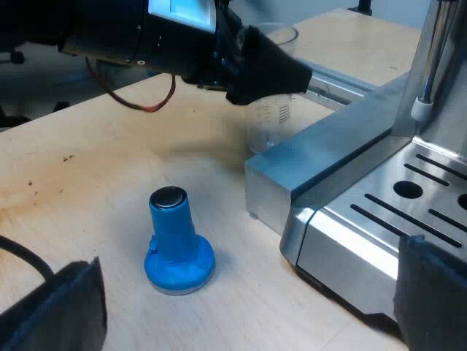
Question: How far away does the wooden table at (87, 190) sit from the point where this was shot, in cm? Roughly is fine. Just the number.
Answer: 41

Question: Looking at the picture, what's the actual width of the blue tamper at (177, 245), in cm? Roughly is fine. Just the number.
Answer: 4

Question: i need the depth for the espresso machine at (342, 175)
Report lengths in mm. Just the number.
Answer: 325

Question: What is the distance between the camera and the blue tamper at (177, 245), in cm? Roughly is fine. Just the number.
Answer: 30

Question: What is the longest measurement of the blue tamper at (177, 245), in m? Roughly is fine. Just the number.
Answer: 0.08

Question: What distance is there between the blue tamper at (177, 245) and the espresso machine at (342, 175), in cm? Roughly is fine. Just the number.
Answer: 13

